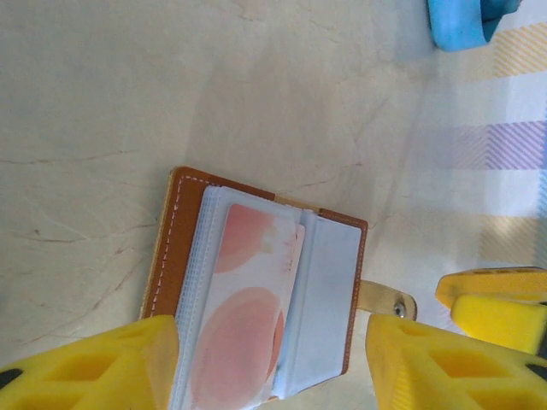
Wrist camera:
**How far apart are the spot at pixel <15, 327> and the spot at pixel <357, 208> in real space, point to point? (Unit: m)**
approx. 0.198 m

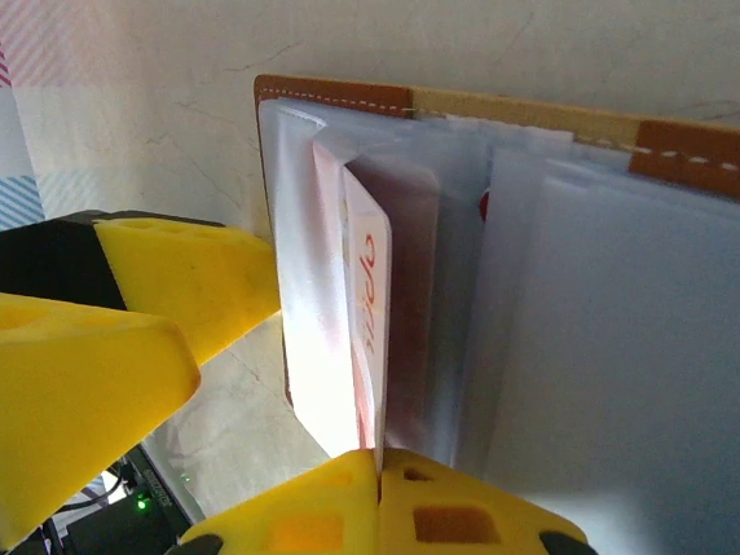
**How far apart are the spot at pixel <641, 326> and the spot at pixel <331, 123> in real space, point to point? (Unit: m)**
approx. 0.071 m

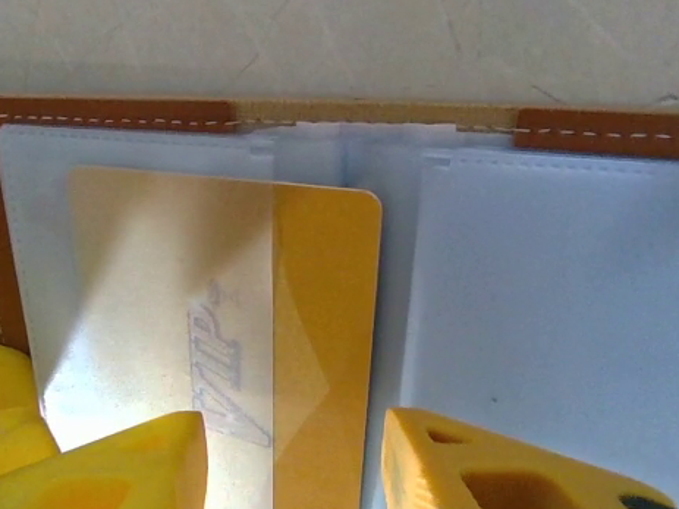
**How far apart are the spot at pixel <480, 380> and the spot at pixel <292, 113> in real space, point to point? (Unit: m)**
approx. 0.053 m

